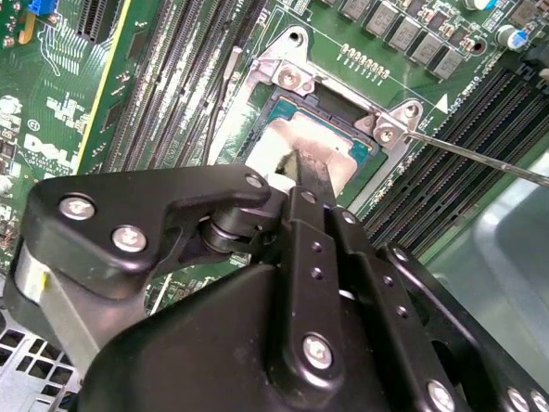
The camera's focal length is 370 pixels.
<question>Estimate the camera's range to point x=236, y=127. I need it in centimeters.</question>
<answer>15.8 centimeters.</answer>
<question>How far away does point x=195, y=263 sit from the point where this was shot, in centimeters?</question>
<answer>10.9 centimeters.</answer>
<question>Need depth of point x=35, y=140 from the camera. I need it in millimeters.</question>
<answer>166 millimeters.</answer>
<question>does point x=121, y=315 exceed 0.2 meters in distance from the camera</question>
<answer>No.</answer>
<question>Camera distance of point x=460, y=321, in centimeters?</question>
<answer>10.3 centimeters.</answer>
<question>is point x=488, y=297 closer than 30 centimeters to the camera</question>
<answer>Yes.</answer>
